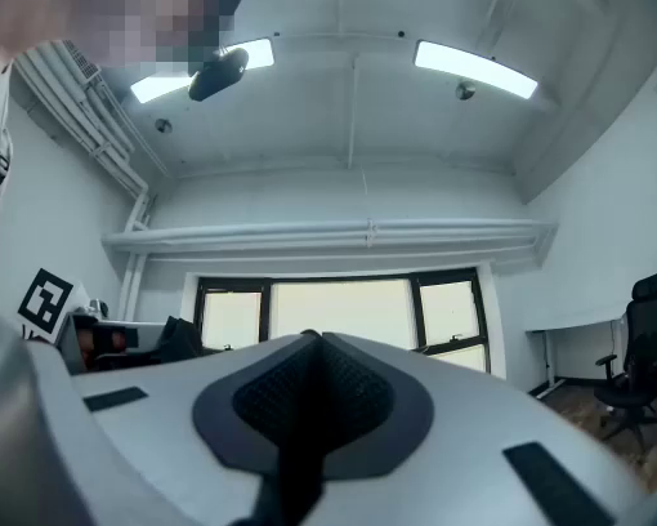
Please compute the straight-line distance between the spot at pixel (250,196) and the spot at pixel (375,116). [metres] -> Approx. 1.68 m.
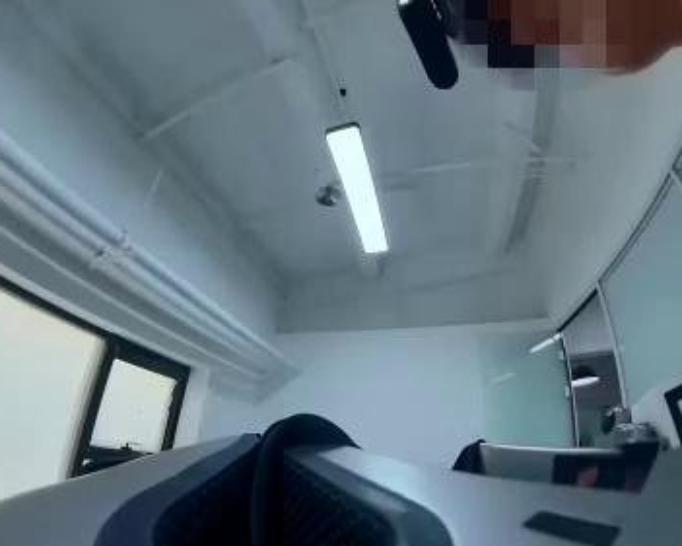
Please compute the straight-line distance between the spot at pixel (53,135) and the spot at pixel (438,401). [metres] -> Approx. 3.68 m.
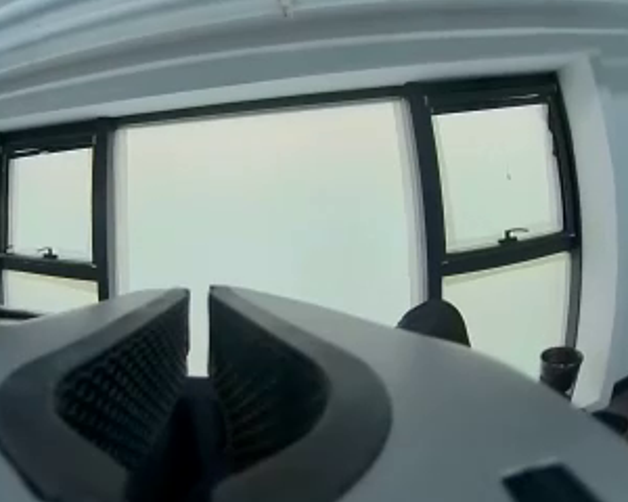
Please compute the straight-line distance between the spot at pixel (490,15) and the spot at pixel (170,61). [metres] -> Approx. 1.55 m.
